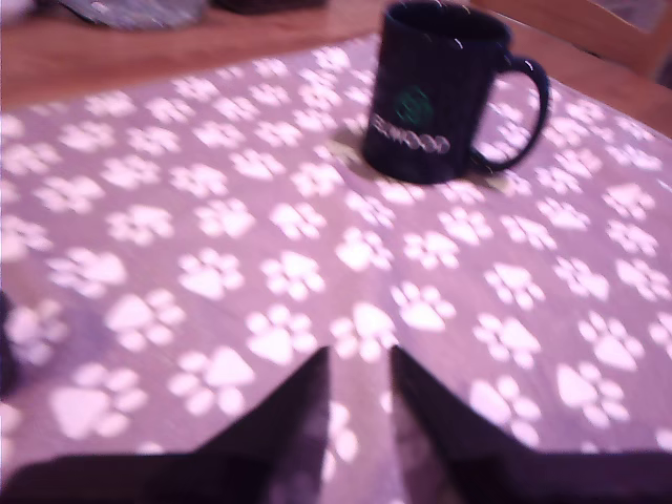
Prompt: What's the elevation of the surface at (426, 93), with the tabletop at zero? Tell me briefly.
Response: Its height is 6.1 cm.

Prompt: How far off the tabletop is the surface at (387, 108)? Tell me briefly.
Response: It's 4.2 cm up.

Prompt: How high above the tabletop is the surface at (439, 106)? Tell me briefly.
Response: Its height is 5.4 cm.

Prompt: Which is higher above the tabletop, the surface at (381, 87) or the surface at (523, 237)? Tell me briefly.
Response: It's the surface at (381, 87).

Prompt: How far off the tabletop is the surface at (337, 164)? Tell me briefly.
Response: Its height is 0.0 cm.

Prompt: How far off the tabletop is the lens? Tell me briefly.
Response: It's 17.3 cm up.

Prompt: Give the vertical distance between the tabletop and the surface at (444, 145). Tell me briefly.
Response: Its height is 2.9 cm.

